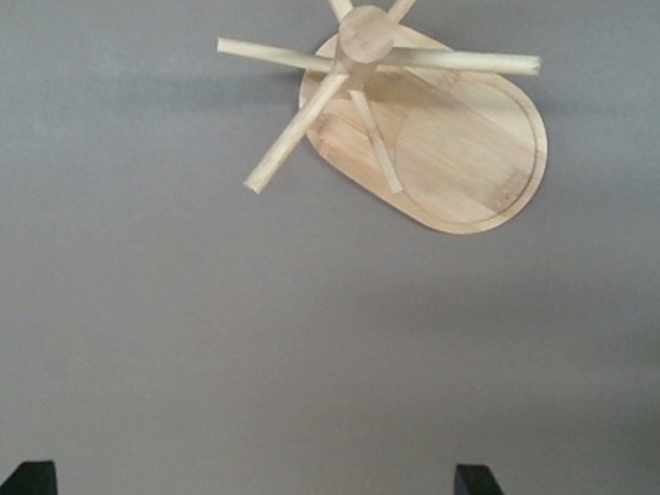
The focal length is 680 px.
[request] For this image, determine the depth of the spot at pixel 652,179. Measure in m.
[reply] approx. 0.592 m
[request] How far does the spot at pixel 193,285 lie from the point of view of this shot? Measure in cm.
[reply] approx. 59.9 cm
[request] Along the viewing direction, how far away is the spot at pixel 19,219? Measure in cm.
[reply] approx. 58.6 cm
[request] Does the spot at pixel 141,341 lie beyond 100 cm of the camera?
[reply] nope
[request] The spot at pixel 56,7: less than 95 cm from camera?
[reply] yep
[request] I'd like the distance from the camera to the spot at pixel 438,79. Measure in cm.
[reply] approx. 56.6 cm
